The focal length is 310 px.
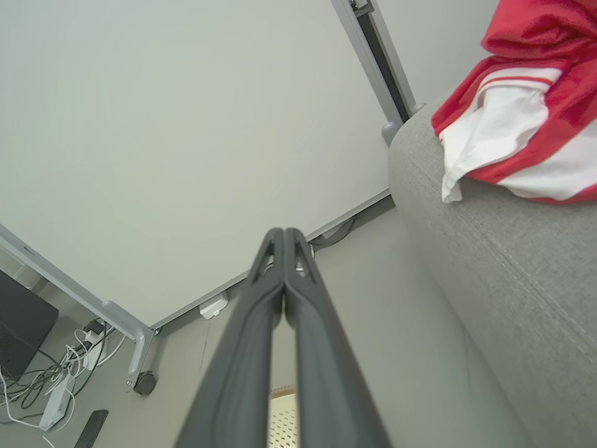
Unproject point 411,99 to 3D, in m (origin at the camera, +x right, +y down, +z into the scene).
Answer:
(0.258, -0.286, 0.703)

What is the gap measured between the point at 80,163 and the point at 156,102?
241 mm

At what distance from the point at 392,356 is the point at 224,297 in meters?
0.58

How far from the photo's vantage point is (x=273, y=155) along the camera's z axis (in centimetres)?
73.3

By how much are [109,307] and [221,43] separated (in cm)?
81.2

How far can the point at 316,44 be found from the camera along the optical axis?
62.2cm

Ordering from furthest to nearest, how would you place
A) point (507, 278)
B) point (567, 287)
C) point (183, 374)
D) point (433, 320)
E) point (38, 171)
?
point (183, 374)
point (38, 171)
point (433, 320)
point (507, 278)
point (567, 287)

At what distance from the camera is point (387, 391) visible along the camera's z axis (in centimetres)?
53.9

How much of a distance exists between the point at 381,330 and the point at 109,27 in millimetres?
804

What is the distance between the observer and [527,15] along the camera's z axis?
0.21 metres

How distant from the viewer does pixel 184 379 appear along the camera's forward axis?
835 mm

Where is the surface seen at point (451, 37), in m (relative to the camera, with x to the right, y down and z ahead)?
(0.321, -0.394, 0.640)

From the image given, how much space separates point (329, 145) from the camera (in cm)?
73.7

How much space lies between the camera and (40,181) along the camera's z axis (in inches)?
27.31

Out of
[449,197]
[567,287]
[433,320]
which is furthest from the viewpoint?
[433,320]

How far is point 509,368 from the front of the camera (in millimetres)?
245

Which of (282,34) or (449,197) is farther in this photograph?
(282,34)

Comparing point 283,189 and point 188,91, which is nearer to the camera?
point 188,91

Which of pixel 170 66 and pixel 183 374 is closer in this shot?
pixel 170 66

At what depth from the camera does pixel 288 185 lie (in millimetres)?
779

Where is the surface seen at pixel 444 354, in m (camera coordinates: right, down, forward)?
(0.252, 0.225, 0.532)

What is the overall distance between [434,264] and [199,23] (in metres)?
0.60

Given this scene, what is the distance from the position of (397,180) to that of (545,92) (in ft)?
0.77
